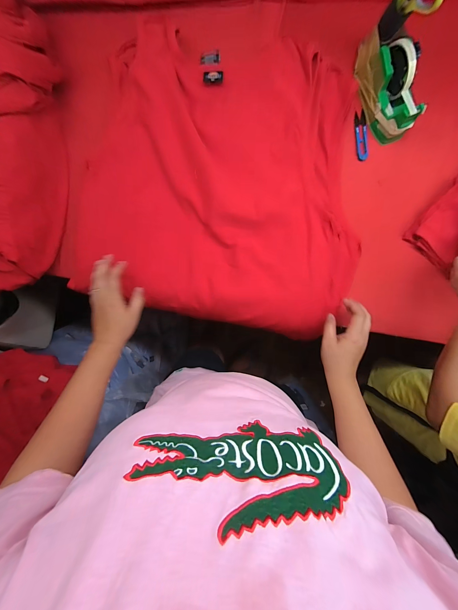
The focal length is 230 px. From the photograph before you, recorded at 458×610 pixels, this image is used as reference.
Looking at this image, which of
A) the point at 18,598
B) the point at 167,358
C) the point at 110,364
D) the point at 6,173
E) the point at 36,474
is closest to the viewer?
the point at 18,598

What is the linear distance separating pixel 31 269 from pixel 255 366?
1.13 meters

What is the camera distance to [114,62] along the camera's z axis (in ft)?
1.58

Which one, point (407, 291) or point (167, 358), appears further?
point (167, 358)

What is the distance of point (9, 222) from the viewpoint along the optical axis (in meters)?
0.47

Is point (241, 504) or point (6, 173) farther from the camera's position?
point (6, 173)

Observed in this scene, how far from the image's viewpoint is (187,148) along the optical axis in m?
0.48

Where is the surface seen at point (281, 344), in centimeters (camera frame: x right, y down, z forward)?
(30.6, 23.2, 136.9)

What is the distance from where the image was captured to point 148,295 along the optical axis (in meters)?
0.54

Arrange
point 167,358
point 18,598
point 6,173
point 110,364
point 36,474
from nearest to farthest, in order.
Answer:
1. point 18,598
2. point 36,474
3. point 110,364
4. point 6,173
5. point 167,358

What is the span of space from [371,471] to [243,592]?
13.36 inches

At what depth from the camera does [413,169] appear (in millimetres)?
519

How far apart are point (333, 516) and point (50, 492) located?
0.29 metres

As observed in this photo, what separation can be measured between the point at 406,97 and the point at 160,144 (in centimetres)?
47.9

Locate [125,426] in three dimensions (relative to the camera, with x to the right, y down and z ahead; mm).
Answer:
(-117, 138, 265)

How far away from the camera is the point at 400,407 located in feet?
2.23

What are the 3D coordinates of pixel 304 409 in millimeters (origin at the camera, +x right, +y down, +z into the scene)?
(404, 559, 1247)

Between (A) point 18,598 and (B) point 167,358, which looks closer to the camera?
(A) point 18,598

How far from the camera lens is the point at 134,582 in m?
0.14

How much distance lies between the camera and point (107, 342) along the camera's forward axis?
1.425ft

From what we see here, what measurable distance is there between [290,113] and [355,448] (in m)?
0.64

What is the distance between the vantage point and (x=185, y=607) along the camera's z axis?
0.13 meters

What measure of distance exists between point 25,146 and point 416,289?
910 mm
